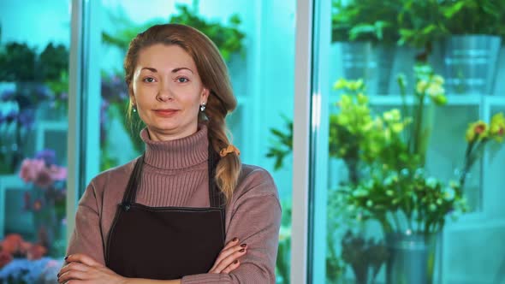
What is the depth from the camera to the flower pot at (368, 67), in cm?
284.4
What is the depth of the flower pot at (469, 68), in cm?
263.9
